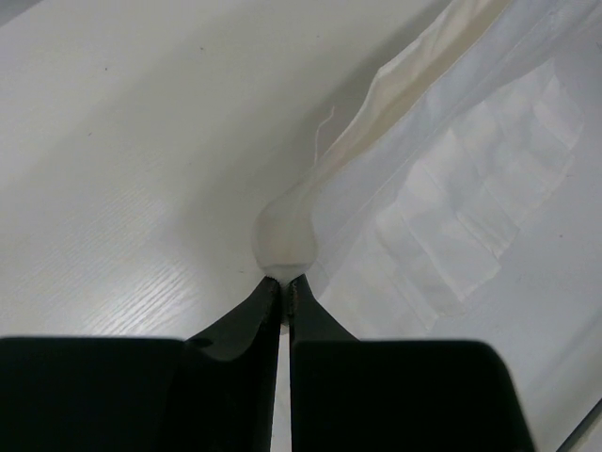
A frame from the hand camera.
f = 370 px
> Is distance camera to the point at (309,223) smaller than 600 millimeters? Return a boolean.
true
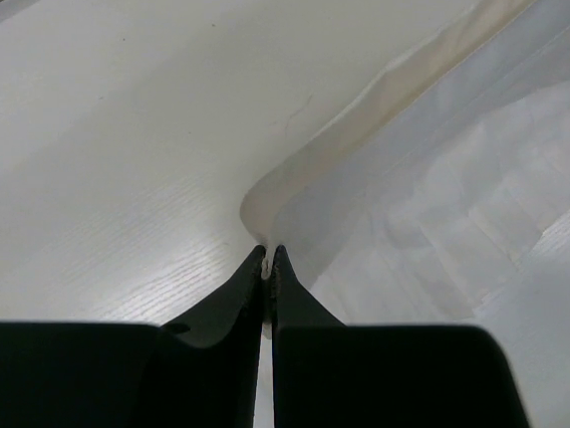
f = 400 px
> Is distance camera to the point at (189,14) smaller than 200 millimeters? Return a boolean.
false
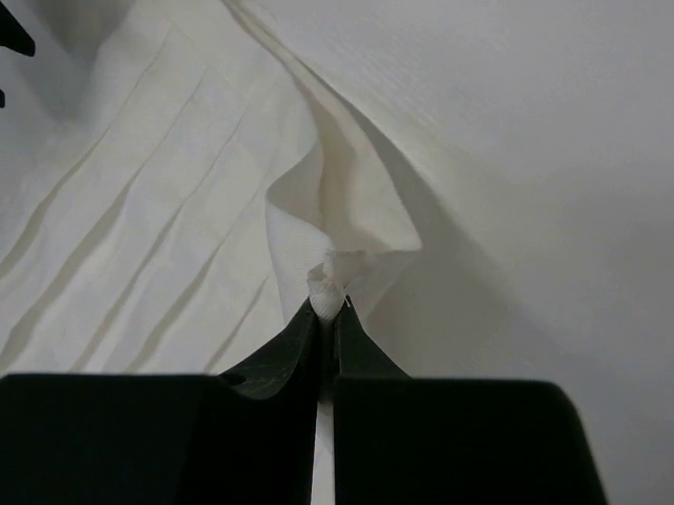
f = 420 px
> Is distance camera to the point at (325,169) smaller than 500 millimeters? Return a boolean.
true
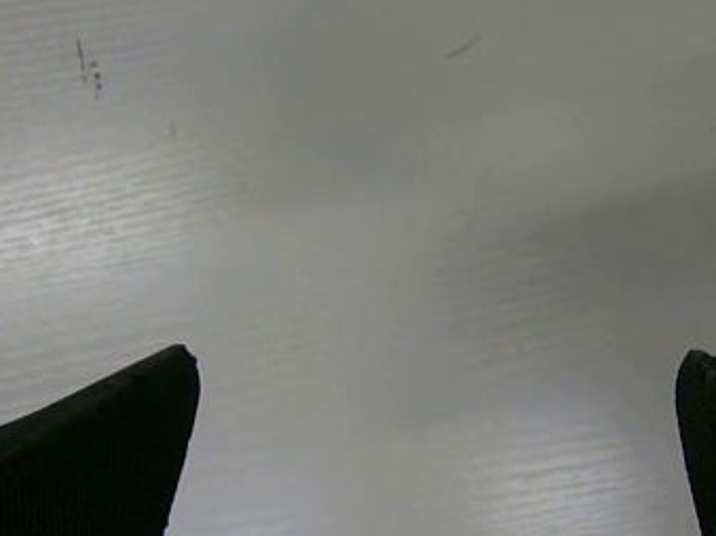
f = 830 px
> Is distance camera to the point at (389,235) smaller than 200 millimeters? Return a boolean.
false
